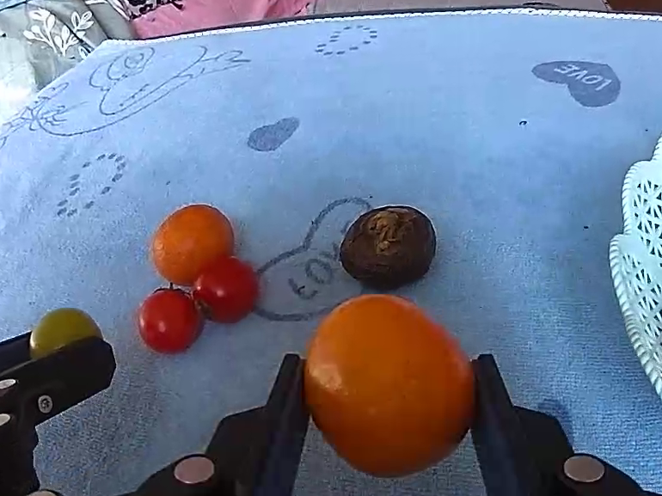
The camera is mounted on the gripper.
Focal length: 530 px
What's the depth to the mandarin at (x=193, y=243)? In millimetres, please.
Its depth is about 223 mm.
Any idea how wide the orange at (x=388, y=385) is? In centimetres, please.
Roughly 4 cm.
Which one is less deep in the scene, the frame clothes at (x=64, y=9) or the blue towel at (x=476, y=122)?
It's the blue towel.
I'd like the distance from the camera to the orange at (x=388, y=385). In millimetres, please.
Close to 101 mm.
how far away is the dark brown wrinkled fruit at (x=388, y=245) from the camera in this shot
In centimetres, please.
I'd estimate 22 cm.
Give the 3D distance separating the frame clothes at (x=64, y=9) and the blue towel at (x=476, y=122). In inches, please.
Around 40 in, point to point.
